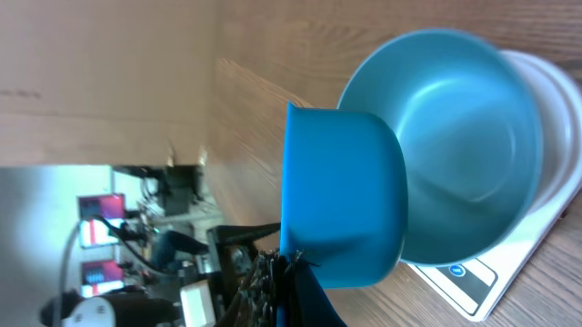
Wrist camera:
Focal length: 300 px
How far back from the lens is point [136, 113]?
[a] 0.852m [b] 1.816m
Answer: a
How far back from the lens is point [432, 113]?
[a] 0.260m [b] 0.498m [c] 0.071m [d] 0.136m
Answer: a
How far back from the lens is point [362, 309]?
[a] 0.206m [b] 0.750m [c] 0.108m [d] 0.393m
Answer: d
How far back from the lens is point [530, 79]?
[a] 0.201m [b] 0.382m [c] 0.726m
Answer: a
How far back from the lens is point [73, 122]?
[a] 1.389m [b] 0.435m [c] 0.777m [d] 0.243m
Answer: c
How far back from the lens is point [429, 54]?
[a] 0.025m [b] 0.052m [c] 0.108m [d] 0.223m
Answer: d
